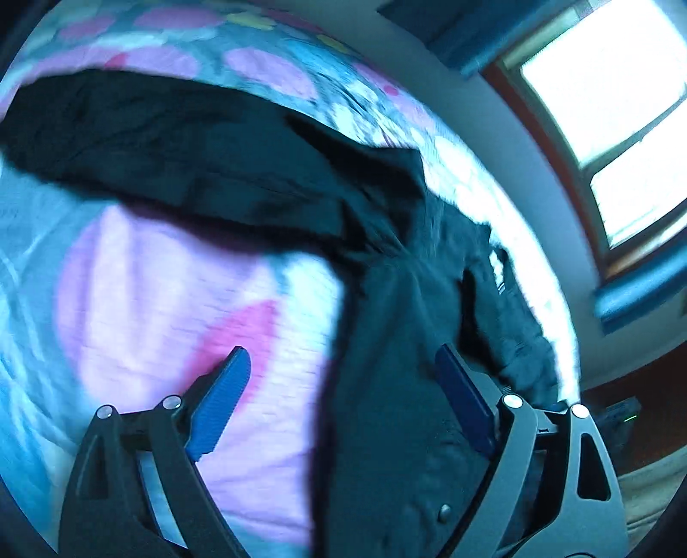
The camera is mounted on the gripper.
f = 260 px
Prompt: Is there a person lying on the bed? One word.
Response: No

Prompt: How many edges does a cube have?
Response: A cube has 12 edges.

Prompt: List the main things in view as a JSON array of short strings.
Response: ["dark garment", "patterned bedspread", "window", "blue curtains", "wall", "gripper fingers"]

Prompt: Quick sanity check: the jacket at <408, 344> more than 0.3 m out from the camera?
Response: No.

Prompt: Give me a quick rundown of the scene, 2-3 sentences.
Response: A dark long-sleeved garment is spread out on a colourful patterned bedspread, with one sleeve stretched to the left. Two gripper fingers with blue pads reach in from the bottom. Behind the bed there's a bright wood-framed window with blue curtains.

